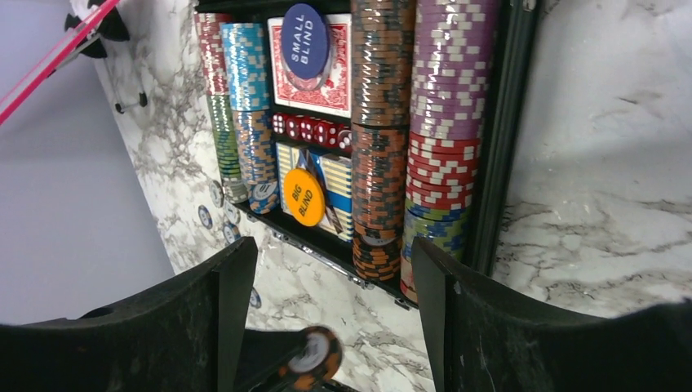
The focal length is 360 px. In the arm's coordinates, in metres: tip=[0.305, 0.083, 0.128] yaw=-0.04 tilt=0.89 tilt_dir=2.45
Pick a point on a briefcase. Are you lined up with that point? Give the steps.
Briefcase: pixel (501, 123)
Spot straight below the gripper: (425, 198)
Gap right in the picture: about 0.030 m
Gap up in the picture: about 0.043 m
Picture right, in the arm's axes = (cos(yaw), sin(yaw)) = (cos(-0.04), sin(-0.04)) = (0.999, -0.040)
Picture up, in the arm's axes = (-sin(yaw), cos(yaw)) = (0.040, 0.999)
Move = gap right * picture right + gap up * picture up = 0.030 * (0.999, -0.040) + 0.043 * (0.040, 0.999) = (0.032, 0.042) m
Target = tip + move = (0.305, 0.083) + (0.032, 0.042) = (0.337, 0.125) m
Length of the move = sqrt(0.032^2 + 0.042^2) = 0.053 m
Lined up (within 0.02 m)? 0.053 >= 0.02, so no
